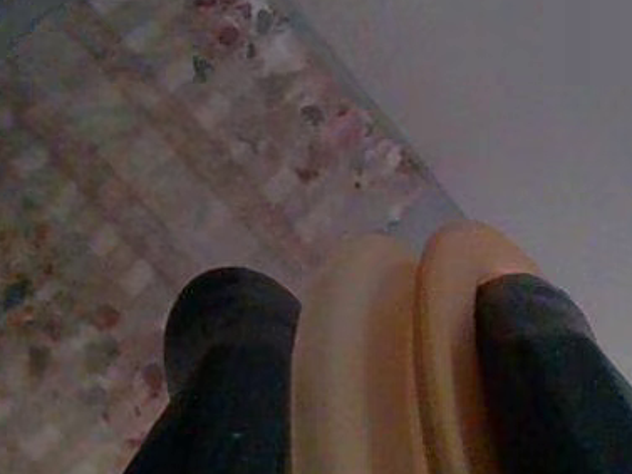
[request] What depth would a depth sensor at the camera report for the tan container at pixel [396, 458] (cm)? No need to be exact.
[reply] 6cm.
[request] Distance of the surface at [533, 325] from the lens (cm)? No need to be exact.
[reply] 7cm.
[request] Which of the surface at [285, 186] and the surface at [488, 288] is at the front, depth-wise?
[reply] The surface at [488, 288].
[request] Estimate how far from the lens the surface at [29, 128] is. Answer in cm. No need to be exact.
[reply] 71cm.
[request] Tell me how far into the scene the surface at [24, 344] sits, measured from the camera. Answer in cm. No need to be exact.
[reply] 69cm.
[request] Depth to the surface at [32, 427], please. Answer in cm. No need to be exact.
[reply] 68cm.
